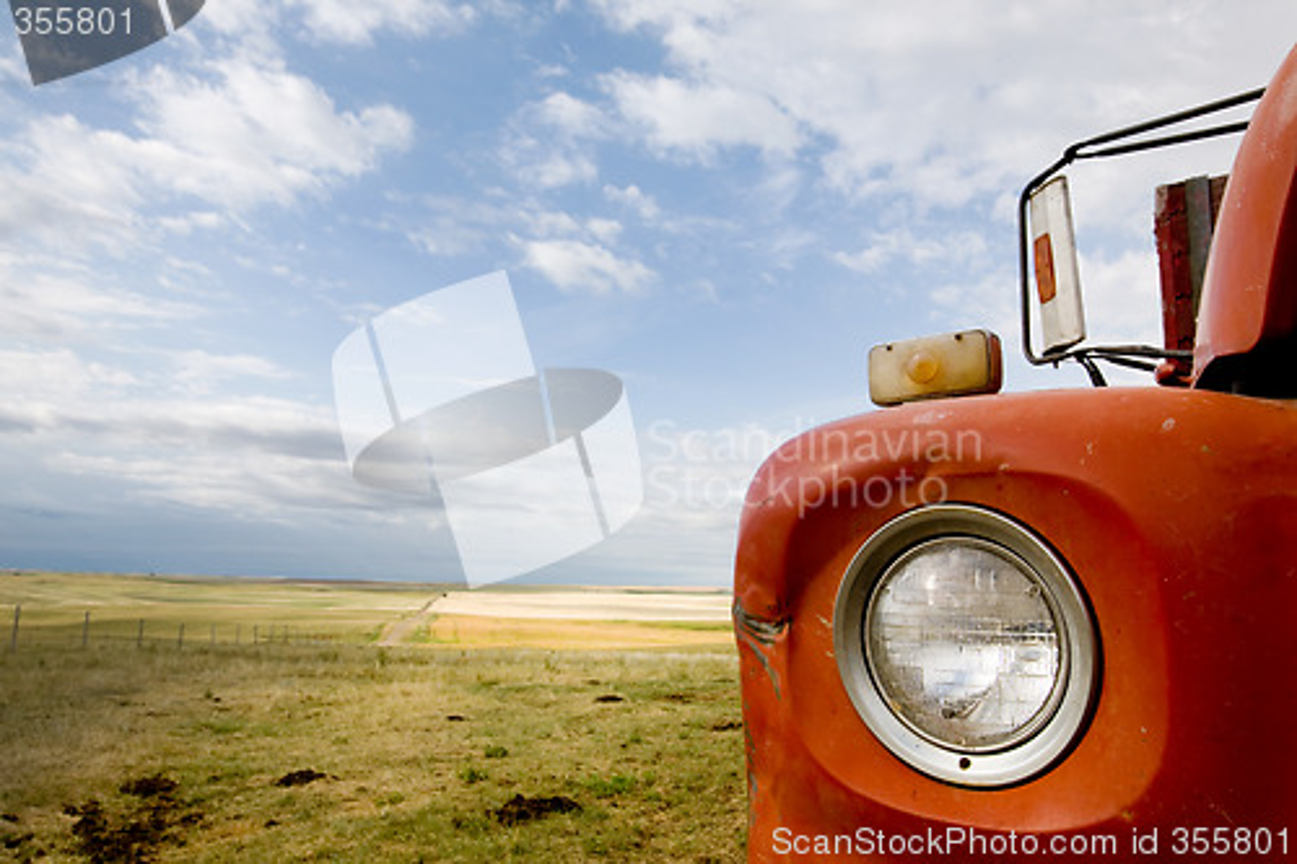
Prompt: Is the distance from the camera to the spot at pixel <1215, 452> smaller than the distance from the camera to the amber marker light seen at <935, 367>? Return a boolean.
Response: True

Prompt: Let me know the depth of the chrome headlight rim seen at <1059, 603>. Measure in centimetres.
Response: The chrome headlight rim seen at <1059, 603> sits about 77.3 centimetres away.

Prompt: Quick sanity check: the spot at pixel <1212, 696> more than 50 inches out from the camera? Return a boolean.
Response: False

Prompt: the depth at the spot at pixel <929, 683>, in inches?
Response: Around 32.0 inches.

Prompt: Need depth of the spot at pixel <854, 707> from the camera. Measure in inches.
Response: It's 32.4 inches away.

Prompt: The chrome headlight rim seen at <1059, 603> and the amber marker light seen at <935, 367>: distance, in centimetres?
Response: My estimate is 29.8 centimetres.

